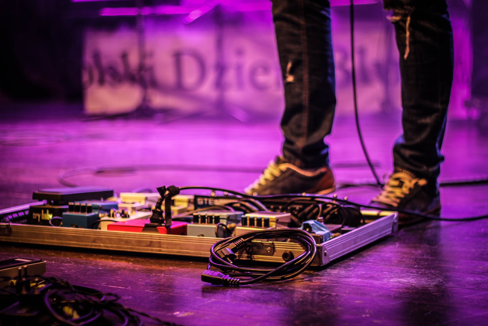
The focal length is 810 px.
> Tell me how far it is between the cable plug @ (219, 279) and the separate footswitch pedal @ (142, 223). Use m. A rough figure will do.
roughly 0.3m
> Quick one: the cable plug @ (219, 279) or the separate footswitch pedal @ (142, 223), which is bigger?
the separate footswitch pedal
